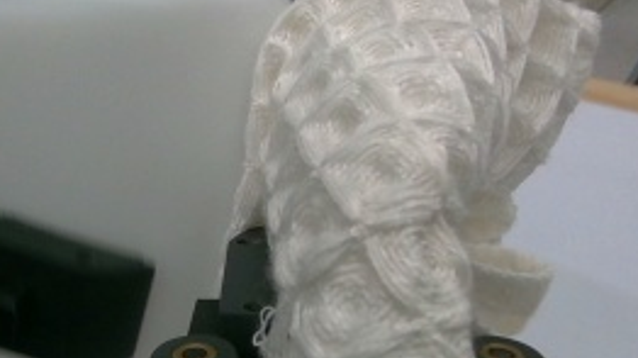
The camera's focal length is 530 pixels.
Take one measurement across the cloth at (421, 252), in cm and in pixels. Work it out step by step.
Real size ~ 6.4 cm
Opposite edges: (233, 214), (546, 278)
Apparent size = sqrt((546 - 233)**2 + (278 - 214)**2) = 319 px
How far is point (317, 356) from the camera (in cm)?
6.3
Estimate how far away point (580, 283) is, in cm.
23.8
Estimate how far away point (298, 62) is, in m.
0.08
